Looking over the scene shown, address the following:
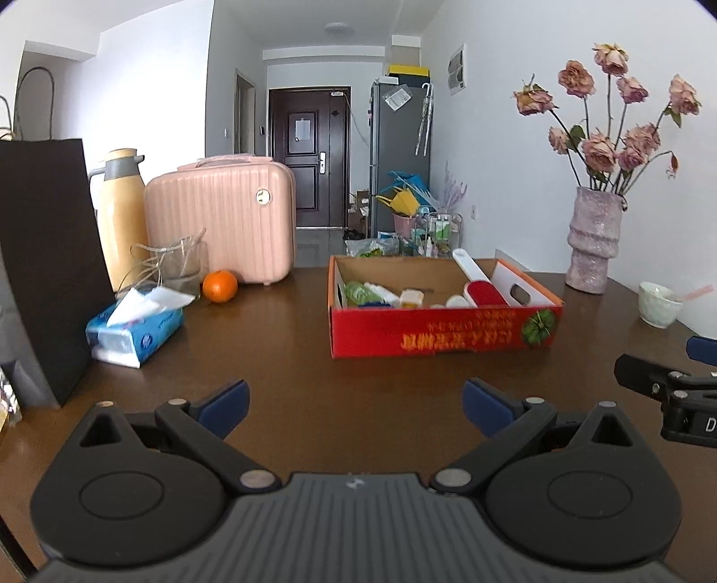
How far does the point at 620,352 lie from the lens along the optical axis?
0.413m

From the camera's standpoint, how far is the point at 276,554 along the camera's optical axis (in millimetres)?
39

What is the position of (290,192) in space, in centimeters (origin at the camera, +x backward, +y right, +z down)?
(-59.0, -12.3, -19.8)

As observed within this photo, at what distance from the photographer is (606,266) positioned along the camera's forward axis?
0.628m

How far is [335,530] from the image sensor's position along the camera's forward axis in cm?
4.5

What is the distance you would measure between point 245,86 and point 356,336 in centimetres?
412.7

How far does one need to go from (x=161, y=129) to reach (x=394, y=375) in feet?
9.851

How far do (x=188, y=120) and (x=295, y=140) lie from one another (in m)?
2.289

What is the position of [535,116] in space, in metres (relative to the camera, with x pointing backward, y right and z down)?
(-1.139, 0.771, -0.786)

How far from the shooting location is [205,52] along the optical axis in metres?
2.043

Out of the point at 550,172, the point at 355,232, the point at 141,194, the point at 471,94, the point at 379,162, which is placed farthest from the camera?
the point at 355,232

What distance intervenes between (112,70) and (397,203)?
3.099 m

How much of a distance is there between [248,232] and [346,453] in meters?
0.451

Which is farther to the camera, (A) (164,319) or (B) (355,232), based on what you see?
(B) (355,232)

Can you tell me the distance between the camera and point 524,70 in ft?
3.706

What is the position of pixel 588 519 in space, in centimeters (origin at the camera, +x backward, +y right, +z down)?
(-3.9, 4.1, 3.9)

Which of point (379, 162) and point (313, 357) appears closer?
point (313, 357)

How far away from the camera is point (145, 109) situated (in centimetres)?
218.0

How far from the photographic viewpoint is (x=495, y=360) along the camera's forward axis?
0.414m

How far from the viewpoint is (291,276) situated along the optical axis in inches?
27.66

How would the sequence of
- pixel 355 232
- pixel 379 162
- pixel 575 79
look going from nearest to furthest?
1. pixel 575 79
2. pixel 379 162
3. pixel 355 232

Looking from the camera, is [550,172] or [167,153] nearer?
[550,172]

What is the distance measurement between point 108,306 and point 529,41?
68.82 inches
